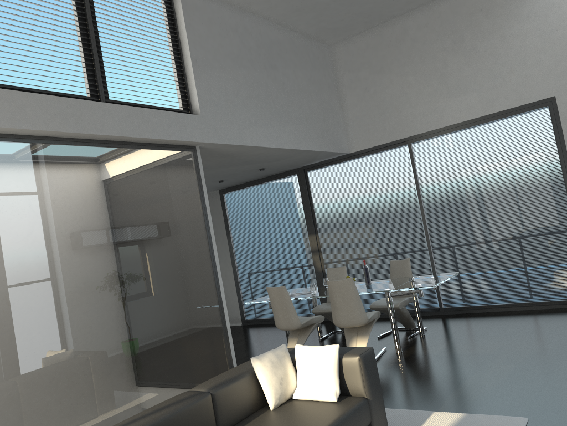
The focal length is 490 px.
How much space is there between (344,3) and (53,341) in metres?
5.41

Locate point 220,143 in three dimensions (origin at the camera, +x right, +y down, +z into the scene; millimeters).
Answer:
(-712, -780, 5513)

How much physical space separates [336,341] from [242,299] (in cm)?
320

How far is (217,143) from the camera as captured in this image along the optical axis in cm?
551

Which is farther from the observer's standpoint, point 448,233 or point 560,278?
point 448,233

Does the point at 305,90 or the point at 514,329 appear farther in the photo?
the point at 305,90

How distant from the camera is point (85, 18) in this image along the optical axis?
4.50 meters

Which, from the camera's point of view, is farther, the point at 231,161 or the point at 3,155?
the point at 231,161

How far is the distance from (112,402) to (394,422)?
231 cm

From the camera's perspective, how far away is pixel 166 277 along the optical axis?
4.79 metres

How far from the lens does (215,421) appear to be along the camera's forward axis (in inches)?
123

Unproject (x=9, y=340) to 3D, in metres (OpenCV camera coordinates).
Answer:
(-1.98, 0.92, 3.55)

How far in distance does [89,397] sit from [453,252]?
523cm

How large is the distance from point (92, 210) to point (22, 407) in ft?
5.29

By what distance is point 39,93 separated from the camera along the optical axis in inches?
160

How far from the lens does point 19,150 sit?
12.6ft

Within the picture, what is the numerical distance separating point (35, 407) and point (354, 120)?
6.01 meters

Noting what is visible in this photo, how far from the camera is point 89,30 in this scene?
452cm

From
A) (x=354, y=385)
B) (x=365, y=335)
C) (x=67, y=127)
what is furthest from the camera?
(x=365, y=335)

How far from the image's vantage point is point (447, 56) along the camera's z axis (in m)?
7.02

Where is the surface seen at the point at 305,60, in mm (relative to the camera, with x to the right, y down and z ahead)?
(337, -2286, 7385)

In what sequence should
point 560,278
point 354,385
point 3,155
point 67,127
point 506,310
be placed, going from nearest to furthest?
point 354,385, point 3,155, point 67,127, point 560,278, point 506,310

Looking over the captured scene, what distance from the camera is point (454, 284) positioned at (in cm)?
715
